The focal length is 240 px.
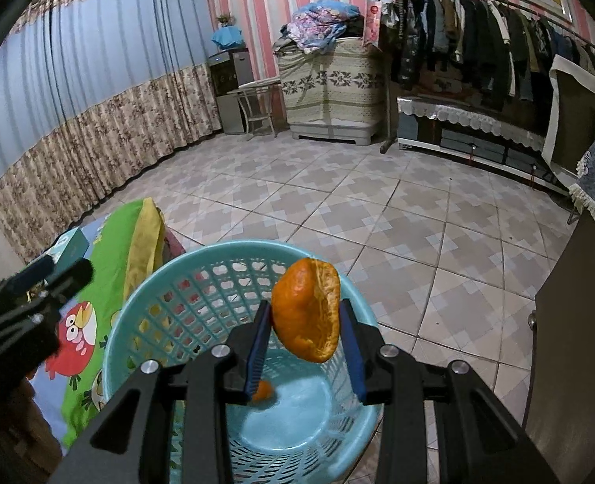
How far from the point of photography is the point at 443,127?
1.36 metres

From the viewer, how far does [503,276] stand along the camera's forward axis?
2.289 ft

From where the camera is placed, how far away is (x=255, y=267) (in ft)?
0.88

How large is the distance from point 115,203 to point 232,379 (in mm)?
2456

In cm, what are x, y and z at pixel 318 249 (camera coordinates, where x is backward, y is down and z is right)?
(-97.0, 2.9, 8.5)

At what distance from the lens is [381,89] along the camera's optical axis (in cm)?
155.8

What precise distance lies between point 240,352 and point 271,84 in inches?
98.76

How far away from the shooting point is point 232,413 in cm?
31.0

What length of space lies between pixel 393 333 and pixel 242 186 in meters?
1.23

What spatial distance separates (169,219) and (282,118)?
162.5 centimetres

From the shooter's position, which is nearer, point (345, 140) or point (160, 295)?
point (160, 295)

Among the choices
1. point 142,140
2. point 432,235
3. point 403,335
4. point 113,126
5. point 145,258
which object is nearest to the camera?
point 145,258

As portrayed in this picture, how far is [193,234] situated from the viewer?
1.18 metres

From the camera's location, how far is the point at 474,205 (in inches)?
41.03

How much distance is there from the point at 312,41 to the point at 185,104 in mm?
1730

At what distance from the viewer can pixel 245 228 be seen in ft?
3.77

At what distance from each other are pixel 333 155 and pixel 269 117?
1.03m

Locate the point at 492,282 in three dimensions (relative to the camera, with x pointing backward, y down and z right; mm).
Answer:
(-693, 156, 737)

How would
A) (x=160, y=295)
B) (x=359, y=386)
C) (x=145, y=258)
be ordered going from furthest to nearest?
(x=145, y=258)
(x=160, y=295)
(x=359, y=386)

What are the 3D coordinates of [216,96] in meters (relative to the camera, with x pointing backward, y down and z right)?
(-2.427, -1.742, -0.982)

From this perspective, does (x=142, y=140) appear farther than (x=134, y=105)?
Yes

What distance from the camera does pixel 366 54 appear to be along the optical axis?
127.4 cm

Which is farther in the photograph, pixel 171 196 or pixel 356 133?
pixel 356 133
